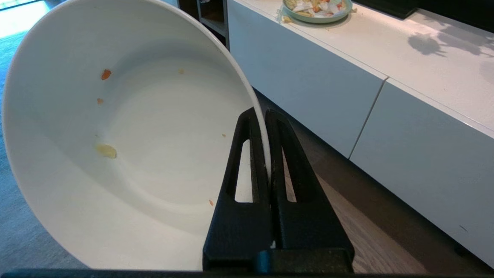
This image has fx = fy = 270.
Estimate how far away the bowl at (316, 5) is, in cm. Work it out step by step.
Physical size: about 19.7 cm
Opposite edges: (282, 5), (352, 5)
Size in the image = 352 - 282 = 70 px
Depth = focal length * physical size / size in the image = 270 * 19.7 / 70 = 76.0 cm
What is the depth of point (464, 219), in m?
0.601
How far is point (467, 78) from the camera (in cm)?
58.1
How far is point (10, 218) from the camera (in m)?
0.823
